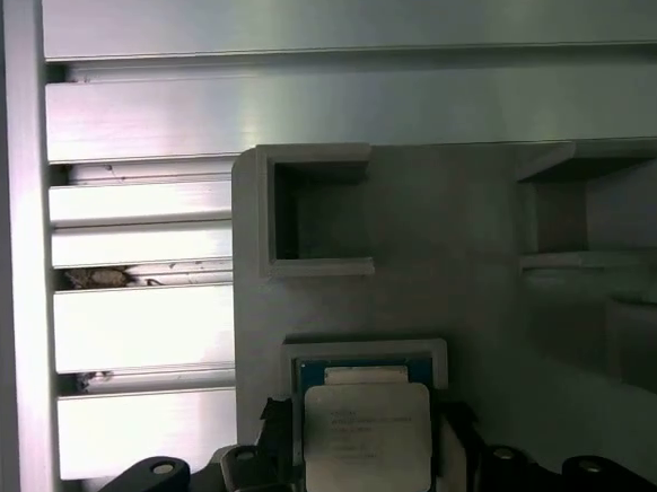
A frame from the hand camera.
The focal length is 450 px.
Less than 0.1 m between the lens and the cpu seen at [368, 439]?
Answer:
No
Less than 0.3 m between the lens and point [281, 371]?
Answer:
Yes
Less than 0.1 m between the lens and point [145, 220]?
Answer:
No
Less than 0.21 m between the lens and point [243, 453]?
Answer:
Yes
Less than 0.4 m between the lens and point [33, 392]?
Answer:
Yes
